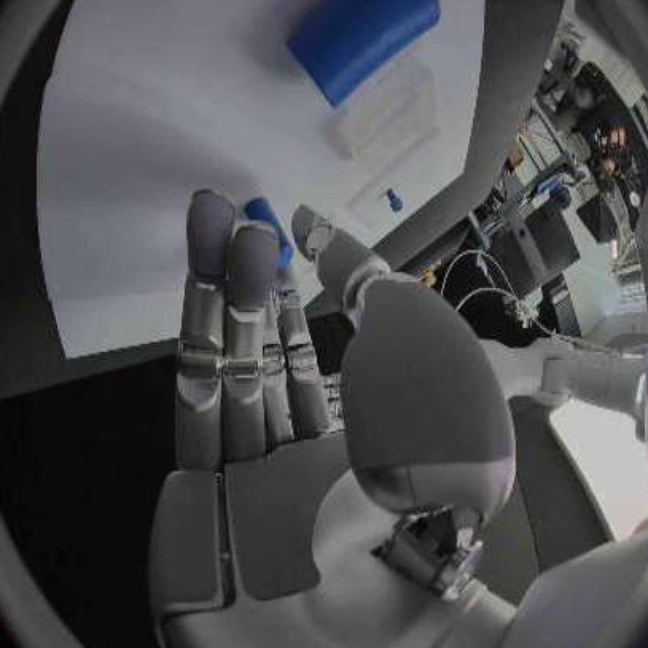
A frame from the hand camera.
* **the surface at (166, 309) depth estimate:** 18 cm
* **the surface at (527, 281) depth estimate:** 85 cm
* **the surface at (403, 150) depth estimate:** 16 cm
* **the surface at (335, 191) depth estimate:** 17 cm
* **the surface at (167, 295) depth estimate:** 16 cm
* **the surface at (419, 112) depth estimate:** 13 cm
